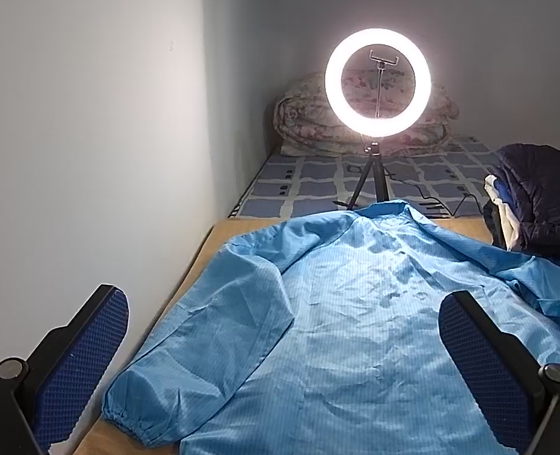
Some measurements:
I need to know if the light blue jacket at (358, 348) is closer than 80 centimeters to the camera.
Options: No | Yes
Yes
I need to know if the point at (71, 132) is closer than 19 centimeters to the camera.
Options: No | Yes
No
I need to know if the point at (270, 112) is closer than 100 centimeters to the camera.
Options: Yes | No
No
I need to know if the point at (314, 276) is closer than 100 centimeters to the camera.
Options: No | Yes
Yes
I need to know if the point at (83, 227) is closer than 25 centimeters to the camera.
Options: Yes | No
No
